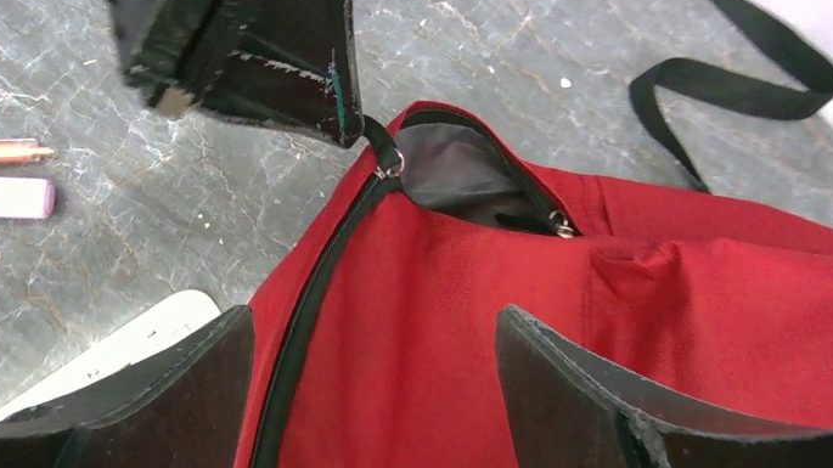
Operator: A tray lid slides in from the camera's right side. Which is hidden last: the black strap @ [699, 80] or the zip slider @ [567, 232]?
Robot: the zip slider
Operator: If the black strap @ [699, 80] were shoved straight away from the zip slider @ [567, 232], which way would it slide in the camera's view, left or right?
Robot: right
